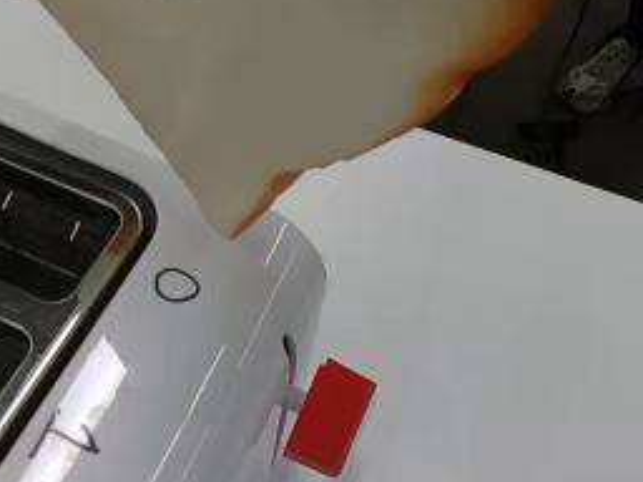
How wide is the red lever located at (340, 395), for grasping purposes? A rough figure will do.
2 centimeters
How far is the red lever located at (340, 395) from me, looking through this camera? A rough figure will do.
25 centimeters
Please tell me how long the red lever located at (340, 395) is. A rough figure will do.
3 centimeters
